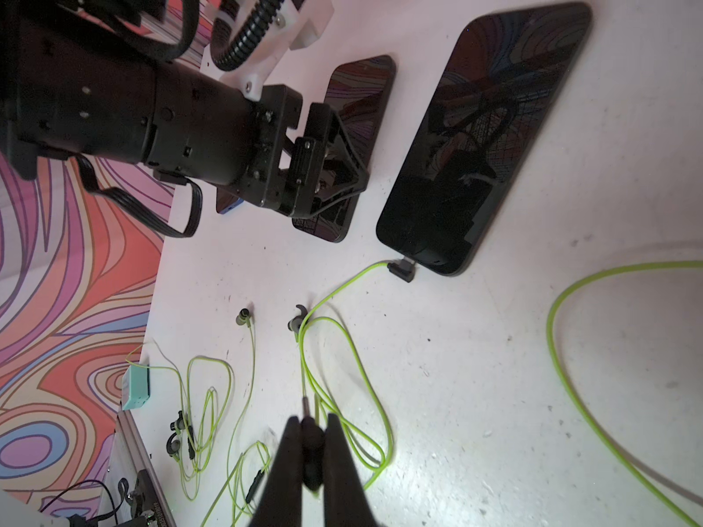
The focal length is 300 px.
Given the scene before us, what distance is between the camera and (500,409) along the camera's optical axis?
171mm

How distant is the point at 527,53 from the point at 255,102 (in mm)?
164

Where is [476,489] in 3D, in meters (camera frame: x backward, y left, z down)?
(-0.171, -0.067, 0.115)

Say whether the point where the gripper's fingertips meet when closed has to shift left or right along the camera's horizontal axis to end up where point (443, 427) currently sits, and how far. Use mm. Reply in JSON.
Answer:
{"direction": "right", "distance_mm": 65}

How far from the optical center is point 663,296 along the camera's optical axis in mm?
142

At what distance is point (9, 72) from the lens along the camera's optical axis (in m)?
0.102

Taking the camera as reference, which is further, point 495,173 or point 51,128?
point 495,173

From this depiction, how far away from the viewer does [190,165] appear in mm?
167

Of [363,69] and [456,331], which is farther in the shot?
[363,69]

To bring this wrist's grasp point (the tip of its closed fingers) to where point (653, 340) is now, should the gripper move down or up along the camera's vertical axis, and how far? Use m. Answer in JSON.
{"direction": "up", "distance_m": 0.020}

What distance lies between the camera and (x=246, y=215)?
1.212 ft

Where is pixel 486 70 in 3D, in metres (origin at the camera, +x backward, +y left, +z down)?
(-0.198, -0.083, -0.114)

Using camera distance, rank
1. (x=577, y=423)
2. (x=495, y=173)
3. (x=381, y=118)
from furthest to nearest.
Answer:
(x=381, y=118) > (x=495, y=173) > (x=577, y=423)

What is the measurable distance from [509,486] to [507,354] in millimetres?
62

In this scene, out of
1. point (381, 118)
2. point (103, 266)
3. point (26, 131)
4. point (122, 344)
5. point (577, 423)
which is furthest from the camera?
point (122, 344)

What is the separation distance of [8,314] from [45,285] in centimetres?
6.6

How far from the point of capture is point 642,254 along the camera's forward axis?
0.485ft

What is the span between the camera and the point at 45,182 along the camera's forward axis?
0.450m

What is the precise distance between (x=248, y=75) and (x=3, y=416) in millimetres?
709

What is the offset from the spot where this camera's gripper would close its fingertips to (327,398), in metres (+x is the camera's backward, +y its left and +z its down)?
(-0.148, 0.010, 0.053)

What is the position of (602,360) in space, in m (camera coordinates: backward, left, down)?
(-0.150, -0.113, 0.041)

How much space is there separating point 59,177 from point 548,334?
2.324 feet

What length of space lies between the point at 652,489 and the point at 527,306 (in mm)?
78

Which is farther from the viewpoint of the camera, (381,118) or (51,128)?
(381,118)

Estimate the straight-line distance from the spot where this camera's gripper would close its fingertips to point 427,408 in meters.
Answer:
0.120

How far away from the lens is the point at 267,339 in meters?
0.305

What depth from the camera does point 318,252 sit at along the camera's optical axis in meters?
0.276
